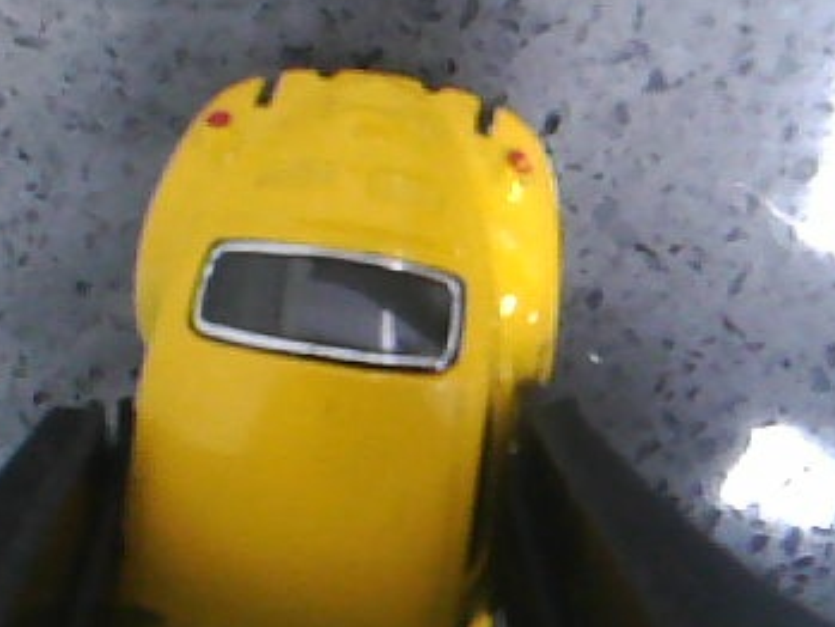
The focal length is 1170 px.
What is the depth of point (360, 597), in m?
0.11
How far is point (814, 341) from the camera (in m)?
0.13
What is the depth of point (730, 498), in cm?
14.0
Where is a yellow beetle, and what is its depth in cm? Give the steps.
Pixel: (350, 257)
Edge pixels: (134, 446), (491, 481)
Size in pixels = sqrt((491 - 134)^2 + (481 - 446)^2) = 359 px
Physical size ≈ 3.5 cm
Depth = focal length * physical size / size in pixels = 1170 * 3.5 / 359 = 11.4 cm
